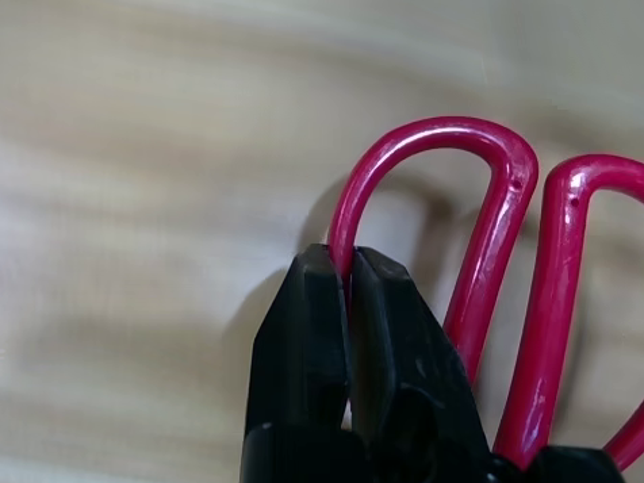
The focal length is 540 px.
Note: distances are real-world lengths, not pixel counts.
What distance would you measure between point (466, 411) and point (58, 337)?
10.9 centimetres

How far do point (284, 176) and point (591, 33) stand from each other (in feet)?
0.388

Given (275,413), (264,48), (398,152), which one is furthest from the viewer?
(264,48)

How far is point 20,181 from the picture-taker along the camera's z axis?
14.6 cm

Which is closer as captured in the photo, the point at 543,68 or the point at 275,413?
the point at 275,413

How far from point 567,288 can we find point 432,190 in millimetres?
54

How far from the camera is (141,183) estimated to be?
0.150 metres

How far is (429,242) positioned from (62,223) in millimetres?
103

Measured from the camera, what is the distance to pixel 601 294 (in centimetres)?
15.7

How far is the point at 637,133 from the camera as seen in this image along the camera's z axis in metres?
0.173

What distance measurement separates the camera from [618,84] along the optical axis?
17.7 cm

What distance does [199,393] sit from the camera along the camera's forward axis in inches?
5.41

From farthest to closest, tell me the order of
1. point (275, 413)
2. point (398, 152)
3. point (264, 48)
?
point (264, 48)
point (398, 152)
point (275, 413)

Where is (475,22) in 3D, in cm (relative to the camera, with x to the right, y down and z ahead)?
(5.1, -7.3, 17.7)

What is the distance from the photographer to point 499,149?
0.126 meters

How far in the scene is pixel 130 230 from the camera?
0.146 meters

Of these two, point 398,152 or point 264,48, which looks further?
point 264,48

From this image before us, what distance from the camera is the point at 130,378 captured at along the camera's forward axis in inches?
5.37

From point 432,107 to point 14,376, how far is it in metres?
0.141

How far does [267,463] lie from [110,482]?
91mm

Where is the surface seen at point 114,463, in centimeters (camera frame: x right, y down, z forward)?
(-5.3, 5.6, 13.1)

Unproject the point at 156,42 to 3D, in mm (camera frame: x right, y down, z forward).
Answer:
(-52, -62, 162)
